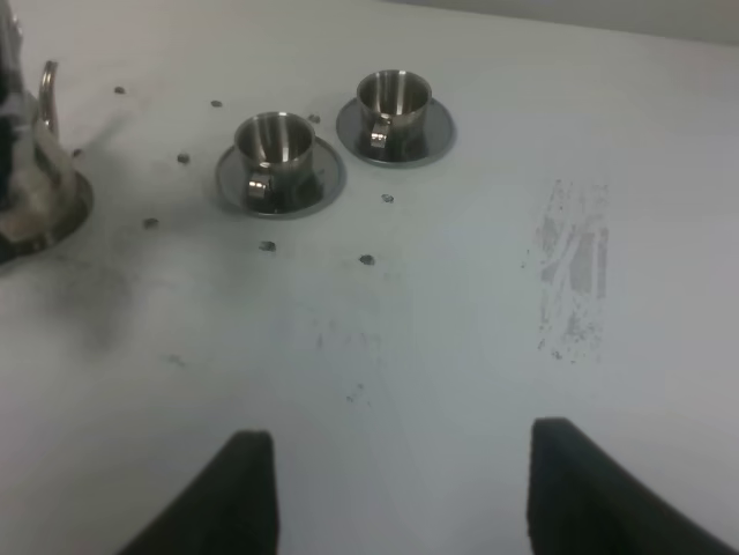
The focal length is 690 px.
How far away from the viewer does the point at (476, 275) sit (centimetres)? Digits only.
46.5
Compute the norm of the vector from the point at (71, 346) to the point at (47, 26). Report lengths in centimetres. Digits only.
38.8
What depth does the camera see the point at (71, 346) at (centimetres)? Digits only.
42.7
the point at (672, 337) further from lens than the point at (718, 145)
Nope.
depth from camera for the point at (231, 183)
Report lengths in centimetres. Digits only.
50.9
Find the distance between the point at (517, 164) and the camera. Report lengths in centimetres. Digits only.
54.0
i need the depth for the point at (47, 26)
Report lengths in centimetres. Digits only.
66.5
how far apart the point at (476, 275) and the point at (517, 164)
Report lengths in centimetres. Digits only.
12.3
